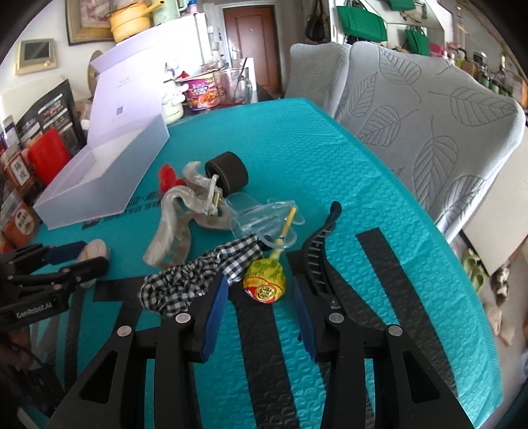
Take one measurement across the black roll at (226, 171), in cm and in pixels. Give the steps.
Real span ≈ 4.2 cm
Endpoints: (215, 156), (241, 190)
Apparent span = √((241 − 215)² + (190 − 156)²) = 43 px
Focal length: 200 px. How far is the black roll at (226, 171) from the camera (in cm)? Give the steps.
Depth = focal length × real span ÷ apparent span = 200 × 4.2 ÷ 43 = 19.5 cm
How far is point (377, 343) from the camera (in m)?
0.06
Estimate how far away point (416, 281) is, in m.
0.11
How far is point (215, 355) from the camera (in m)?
0.11
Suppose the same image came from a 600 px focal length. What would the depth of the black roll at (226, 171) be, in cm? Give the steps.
Depth = focal length × real span ÷ apparent span = 600 × 4.2 ÷ 43 = 58.6 cm
